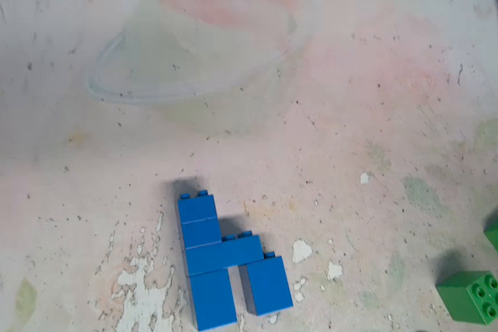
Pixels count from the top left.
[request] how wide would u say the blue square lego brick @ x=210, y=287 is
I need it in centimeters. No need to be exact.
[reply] about 3 cm
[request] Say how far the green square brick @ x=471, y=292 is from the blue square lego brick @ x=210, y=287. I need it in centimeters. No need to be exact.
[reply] about 23 cm
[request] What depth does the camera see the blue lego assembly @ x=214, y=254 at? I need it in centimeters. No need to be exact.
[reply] about 31 cm
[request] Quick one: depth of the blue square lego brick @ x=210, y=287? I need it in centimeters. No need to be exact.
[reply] about 30 cm
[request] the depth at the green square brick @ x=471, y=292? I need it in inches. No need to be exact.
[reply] about 13 in
